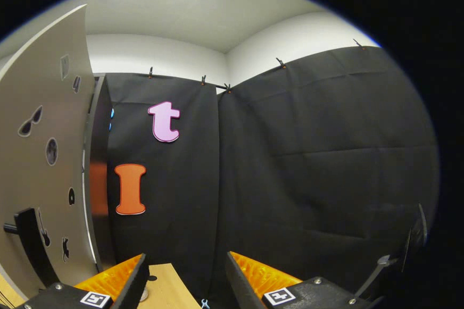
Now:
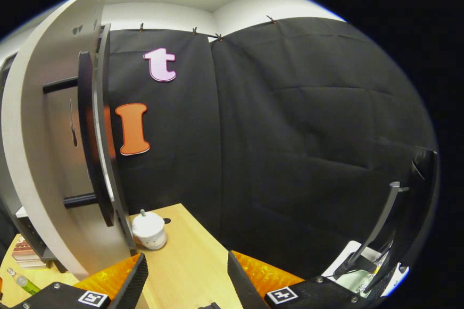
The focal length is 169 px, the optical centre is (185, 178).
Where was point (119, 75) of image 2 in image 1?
[122, 130]
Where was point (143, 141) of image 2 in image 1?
[139, 203]
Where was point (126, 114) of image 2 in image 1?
[125, 174]
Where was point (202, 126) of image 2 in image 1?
[200, 191]
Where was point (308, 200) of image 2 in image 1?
[298, 271]
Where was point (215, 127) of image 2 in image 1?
[214, 192]
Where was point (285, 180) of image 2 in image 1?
[277, 251]
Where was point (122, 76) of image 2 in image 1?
[125, 132]
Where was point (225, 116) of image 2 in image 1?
[226, 181]
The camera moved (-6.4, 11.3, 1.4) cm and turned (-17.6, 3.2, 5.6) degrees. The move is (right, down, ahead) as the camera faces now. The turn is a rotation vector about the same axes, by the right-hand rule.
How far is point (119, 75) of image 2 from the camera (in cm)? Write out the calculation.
Same point in image 1: (122, 130)
Lens distortion: too large to triangulate
Estimated depth ≈ 60.0 cm
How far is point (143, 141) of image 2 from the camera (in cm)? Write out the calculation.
Same point in image 1: (139, 203)
Lens distortion: too large to triangulate
Estimated depth ≈ 74.9 cm
